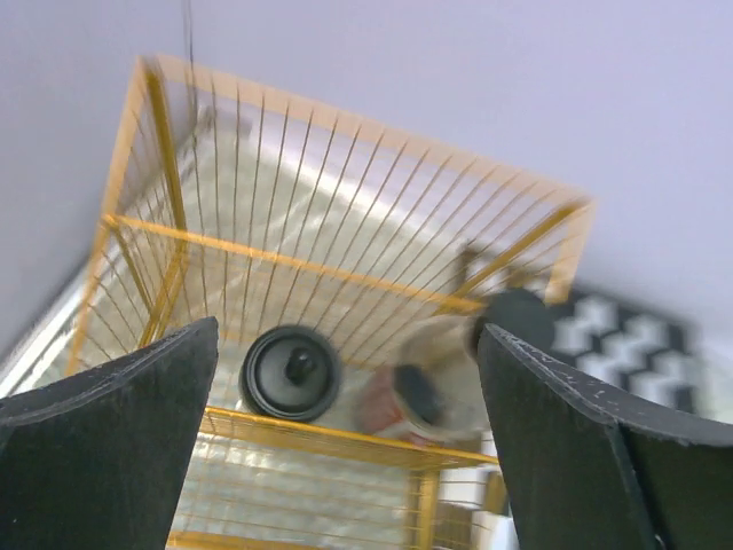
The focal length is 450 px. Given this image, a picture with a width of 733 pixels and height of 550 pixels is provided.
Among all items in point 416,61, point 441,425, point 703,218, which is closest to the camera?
point 441,425

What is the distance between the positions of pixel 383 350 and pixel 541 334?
290 millimetres

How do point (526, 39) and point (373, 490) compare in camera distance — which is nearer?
point (526, 39)

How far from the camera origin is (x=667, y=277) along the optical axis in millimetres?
493

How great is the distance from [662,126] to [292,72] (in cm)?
32.8

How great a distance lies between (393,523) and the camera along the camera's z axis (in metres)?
0.389

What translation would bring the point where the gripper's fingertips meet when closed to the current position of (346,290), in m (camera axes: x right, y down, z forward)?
(-0.013, -0.005, 0.315)

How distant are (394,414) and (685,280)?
0.407 metres

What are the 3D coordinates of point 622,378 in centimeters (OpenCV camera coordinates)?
(28.5, 11.1, 49.1)

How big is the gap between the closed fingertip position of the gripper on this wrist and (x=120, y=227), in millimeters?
156

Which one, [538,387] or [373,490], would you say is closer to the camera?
[538,387]

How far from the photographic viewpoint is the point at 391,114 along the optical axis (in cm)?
43.7

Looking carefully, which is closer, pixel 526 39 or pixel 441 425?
pixel 441 425

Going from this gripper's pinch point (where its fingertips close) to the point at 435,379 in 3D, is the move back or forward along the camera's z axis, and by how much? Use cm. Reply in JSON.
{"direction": "forward", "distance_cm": 7.8}

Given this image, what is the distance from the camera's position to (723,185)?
379 millimetres

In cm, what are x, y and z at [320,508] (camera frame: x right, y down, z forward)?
(-3.8, 19.6, 38.0)

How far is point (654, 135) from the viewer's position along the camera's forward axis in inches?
14.33

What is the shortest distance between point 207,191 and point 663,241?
1.554 feet

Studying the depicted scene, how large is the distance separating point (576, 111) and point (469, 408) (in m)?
0.279

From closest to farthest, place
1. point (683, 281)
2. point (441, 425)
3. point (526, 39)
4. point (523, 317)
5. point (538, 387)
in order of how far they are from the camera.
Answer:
1. point (538, 387)
2. point (523, 317)
3. point (441, 425)
4. point (526, 39)
5. point (683, 281)

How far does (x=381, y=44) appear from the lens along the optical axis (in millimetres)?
380

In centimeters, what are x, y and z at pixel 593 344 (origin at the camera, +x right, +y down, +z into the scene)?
(25.7, 7.5, 50.0)

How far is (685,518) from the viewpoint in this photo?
0.057m

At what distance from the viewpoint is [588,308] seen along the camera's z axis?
20.42 inches

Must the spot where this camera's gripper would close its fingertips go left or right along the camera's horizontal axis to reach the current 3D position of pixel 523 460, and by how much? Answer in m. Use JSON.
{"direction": "right", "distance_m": 0.043}

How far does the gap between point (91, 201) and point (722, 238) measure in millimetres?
592

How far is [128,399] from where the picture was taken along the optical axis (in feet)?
0.307
